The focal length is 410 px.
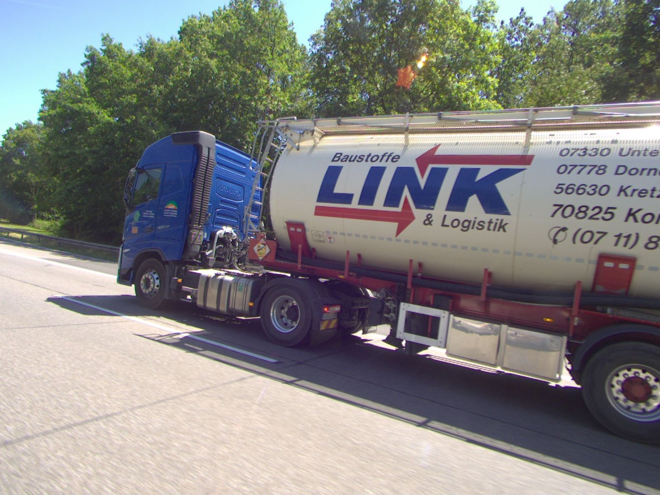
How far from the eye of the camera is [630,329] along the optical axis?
4.97 metres

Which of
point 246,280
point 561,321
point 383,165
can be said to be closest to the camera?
point 561,321

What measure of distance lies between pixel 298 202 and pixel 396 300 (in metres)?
2.53

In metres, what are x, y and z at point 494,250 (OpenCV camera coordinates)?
(2.17, 0.04, 5.45)

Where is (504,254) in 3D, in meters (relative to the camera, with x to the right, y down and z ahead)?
(2.30, 0.09, 5.43)

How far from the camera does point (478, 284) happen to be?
5816mm

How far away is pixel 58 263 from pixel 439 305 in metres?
16.4

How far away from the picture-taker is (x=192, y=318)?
818 centimetres

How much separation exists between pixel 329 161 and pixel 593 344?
4363 millimetres

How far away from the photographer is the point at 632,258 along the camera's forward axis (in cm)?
476

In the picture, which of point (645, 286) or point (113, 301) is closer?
point (645, 286)

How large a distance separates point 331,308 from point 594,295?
368 centimetres

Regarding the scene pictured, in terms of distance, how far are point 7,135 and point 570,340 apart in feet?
331

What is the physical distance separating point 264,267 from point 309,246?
140cm

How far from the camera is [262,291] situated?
7.14 meters

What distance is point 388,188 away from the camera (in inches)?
239

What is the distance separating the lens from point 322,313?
22.3 ft

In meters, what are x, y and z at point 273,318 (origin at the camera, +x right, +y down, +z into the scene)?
(-0.98, 1.18, 6.98)

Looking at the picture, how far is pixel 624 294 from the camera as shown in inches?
197

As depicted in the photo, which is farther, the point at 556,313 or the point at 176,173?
the point at 176,173

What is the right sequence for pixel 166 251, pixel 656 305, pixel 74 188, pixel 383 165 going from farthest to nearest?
pixel 74 188 > pixel 166 251 > pixel 383 165 > pixel 656 305

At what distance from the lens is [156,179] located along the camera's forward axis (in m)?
8.29

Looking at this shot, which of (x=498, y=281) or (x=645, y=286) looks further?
(x=498, y=281)
